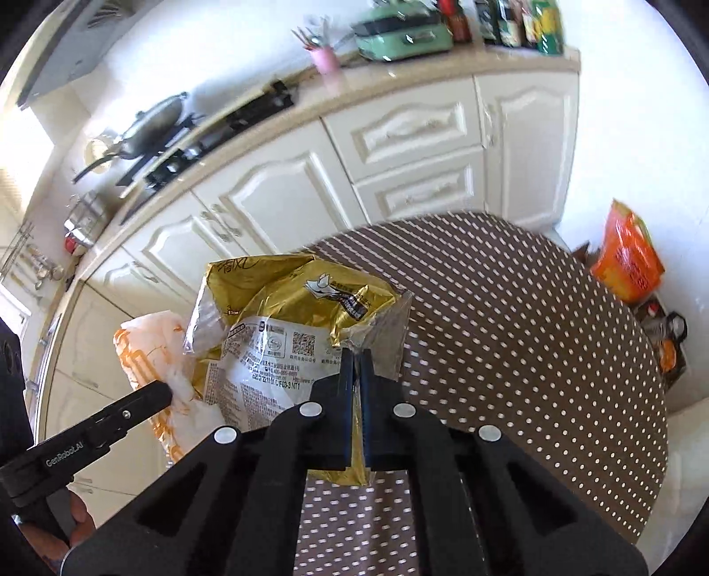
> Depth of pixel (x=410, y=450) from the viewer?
approximately 6.3 cm
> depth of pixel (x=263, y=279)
approximately 14.2 cm
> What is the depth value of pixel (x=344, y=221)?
approximately 84.3 cm
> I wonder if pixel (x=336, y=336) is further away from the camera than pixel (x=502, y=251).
nope
